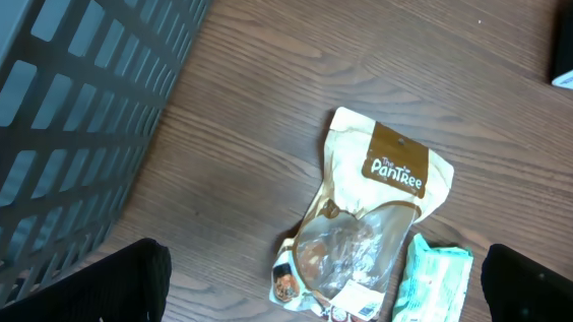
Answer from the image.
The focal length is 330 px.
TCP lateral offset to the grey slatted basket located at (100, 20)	Left 11.2 cm
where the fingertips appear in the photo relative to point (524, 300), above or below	Above
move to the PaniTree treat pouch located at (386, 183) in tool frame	Right 6.3 cm, down 11.1 cm, forward 20.9 cm
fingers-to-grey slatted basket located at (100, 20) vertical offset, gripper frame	Up 5.5 cm
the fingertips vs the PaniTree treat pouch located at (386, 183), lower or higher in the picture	Lower
